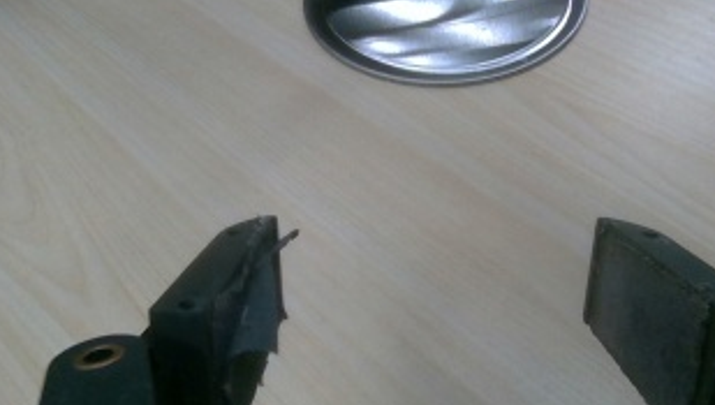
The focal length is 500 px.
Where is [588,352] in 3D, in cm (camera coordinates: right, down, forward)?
(7.6, 4.9, 15.9)

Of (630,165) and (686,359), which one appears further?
(630,165)

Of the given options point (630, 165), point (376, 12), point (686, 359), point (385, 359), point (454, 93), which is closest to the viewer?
point (686, 359)

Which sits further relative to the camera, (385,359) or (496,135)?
(496,135)

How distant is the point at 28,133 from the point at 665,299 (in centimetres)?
26.7

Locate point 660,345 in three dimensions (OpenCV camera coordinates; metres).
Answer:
(0.048, 0.023, 0.076)

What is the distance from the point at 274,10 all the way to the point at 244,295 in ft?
0.76

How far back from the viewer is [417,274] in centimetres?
18.2

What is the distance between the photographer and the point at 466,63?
234 millimetres

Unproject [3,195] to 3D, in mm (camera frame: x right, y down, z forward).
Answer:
(-152, -3, 225)

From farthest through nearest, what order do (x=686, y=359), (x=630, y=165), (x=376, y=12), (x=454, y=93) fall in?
(x=376, y=12)
(x=454, y=93)
(x=630, y=165)
(x=686, y=359)

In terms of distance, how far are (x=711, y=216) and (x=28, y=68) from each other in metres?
0.32

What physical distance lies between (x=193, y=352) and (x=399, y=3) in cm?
22.5

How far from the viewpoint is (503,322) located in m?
0.17

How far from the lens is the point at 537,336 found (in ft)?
0.54

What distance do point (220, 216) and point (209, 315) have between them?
0.14 m

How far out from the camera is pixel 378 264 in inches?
7.31

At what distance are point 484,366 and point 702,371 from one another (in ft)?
0.33

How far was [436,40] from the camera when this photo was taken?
0.794 ft

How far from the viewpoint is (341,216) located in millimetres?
199

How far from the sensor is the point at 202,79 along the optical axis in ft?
0.82

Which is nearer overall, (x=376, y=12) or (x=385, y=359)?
(x=385, y=359)

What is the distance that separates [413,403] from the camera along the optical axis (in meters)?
0.16
